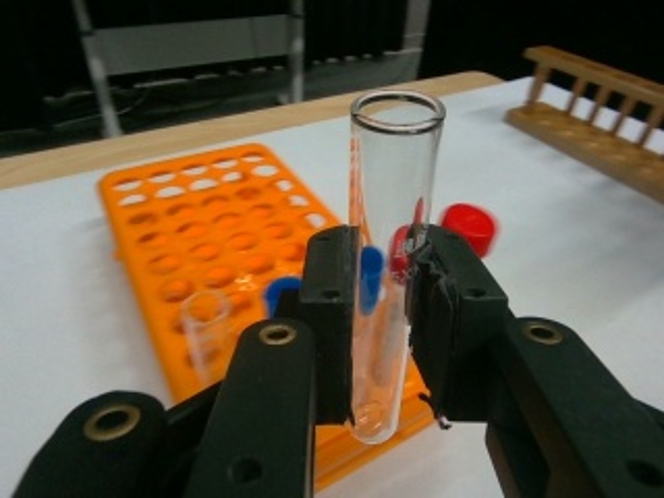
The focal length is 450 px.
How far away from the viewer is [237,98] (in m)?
2.06

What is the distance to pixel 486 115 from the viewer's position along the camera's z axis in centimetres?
55.1

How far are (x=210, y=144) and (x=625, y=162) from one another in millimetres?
429

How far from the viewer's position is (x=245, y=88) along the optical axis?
214.4 centimetres

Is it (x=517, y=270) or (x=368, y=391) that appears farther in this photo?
(x=517, y=270)

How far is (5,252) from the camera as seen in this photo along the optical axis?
310 mm

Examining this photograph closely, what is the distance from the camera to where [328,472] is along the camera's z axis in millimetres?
178

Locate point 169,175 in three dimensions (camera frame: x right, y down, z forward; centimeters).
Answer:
(-11.3, -5.1, 31.5)

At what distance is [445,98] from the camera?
58.6cm

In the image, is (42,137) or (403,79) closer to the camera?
(42,137)

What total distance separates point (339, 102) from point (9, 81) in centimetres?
133.9

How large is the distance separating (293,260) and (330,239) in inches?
6.17

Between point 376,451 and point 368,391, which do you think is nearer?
point 368,391

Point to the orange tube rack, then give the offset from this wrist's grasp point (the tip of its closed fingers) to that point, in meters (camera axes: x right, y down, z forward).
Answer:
(202,225), offset (-0.090, -0.021, 0.160)

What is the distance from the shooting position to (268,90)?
2152mm

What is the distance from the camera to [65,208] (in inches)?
13.82

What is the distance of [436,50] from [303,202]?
56.14 inches

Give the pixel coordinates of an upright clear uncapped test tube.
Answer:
(395, 175)

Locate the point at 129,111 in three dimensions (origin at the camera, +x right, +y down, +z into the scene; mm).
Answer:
(-836, -571, 1865)
